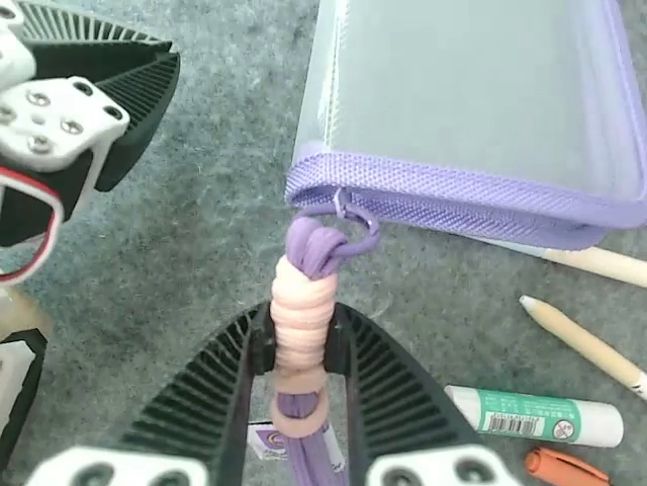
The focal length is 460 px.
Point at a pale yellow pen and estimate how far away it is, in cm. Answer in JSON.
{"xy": [549, 318], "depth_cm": 22.8}
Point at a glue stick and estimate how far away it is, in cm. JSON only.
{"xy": [551, 419], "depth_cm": 21.3}
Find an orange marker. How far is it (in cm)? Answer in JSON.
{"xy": [556, 468], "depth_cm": 22.1}
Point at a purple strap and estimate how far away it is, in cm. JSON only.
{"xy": [317, 248], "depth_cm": 11.7}
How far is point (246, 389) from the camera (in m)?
0.104
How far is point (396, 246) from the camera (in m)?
0.231
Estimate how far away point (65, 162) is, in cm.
12.1
